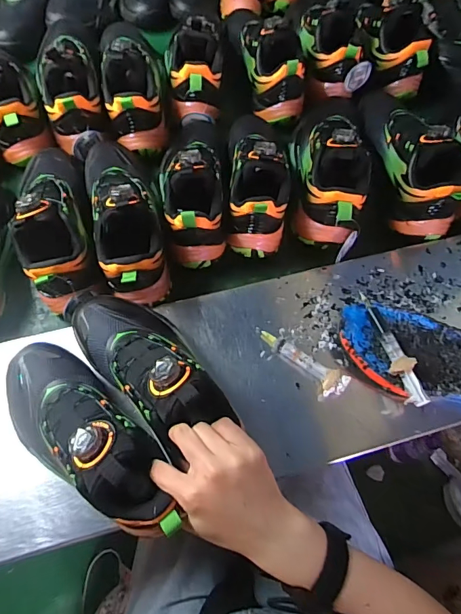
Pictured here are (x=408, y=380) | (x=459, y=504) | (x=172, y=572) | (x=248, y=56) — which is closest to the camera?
(x=408, y=380)

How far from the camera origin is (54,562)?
103.4 cm

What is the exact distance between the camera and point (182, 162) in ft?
1.733

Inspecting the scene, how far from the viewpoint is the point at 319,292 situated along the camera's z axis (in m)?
0.564

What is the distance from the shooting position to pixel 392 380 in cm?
49.2

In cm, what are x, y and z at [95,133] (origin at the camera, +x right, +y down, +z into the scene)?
(-19.6, -25.2, 62.4)

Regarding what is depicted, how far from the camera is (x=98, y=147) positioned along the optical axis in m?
0.618

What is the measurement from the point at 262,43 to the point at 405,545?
117.2cm

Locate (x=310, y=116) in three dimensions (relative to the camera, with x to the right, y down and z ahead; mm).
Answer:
(128, -304, 683)

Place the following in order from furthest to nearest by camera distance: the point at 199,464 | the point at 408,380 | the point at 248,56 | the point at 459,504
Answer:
the point at 459,504 → the point at 248,56 → the point at 408,380 → the point at 199,464

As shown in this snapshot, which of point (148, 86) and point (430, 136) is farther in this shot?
point (148, 86)

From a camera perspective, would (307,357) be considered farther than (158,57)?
No

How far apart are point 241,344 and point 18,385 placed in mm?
249

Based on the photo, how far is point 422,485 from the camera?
3.740 feet

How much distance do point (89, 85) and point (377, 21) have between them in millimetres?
472

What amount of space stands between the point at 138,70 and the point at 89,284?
359mm

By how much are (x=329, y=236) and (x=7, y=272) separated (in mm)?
438

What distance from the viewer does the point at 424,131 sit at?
578 mm

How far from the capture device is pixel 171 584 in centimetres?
52.4

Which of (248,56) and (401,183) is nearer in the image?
(401,183)

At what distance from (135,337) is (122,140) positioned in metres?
0.345

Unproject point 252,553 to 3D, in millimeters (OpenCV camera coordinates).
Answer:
(18, 197, 344)

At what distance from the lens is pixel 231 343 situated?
0.529m
